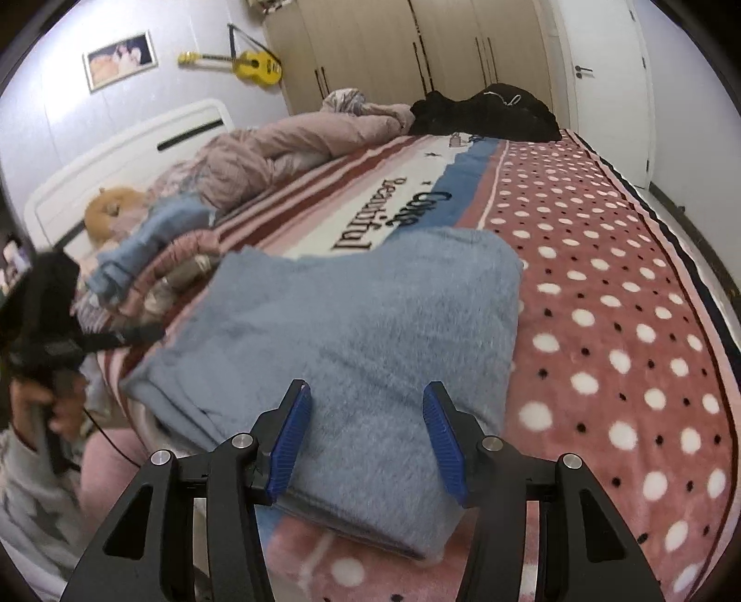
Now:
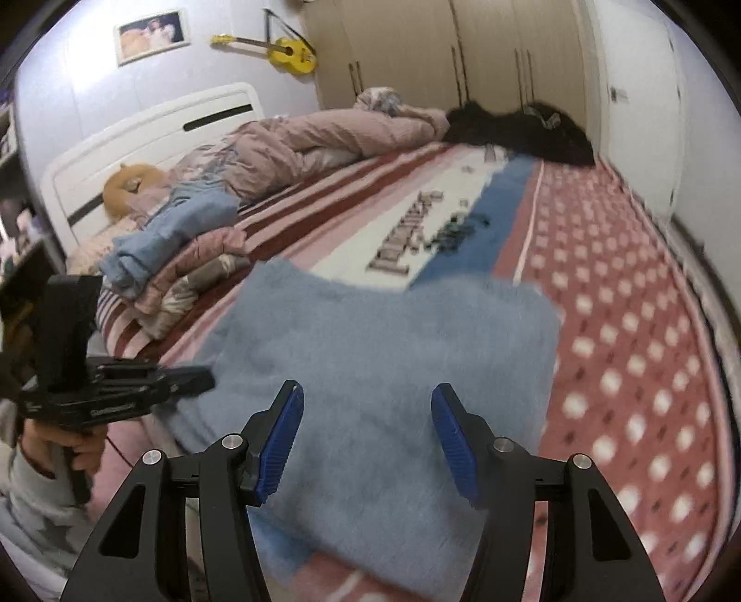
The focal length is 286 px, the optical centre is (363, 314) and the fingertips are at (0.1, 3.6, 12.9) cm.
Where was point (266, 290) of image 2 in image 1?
[236, 274]
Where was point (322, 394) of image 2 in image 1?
[293, 354]
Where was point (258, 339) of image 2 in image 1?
[230, 316]
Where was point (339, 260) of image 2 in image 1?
[306, 246]
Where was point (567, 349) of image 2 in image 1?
[531, 292]
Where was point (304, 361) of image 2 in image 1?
[274, 326]
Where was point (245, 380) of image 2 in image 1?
[219, 352]
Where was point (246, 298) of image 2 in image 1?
[217, 284]
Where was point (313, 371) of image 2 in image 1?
[283, 333]
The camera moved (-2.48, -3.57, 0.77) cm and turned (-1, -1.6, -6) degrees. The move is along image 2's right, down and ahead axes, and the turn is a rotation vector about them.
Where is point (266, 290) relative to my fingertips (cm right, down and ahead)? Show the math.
Same point in image 1: (236, 274)
Lens distortion: too large to triangulate
Depth: about 26.6 cm
Right of the camera: about -9.5 cm
Down from the camera: about -2.3 cm
Offset = (right, down, depth) - fingertips = (-9.5, -2.3, 26.6) - (0.1, 3.6, 12.9) = (-9.6, -5.9, 13.7) cm
Would the fingertips close on that exact spot? no
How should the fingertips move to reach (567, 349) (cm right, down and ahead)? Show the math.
Same point in image 1: (531, 292)
Lens distortion: too large to triangulate
Depth: about 19.1 cm
Right of the camera: about 16.9 cm
Down from the camera: about 2.9 cm
Offset = (right, down, depth) - fingertips = (16.9, 2.9, 19.1) - (0.1, 3.6, 12.9) = (16.8, -0.7, 6.2) cm
Would the fingertips close on that exact spot? no
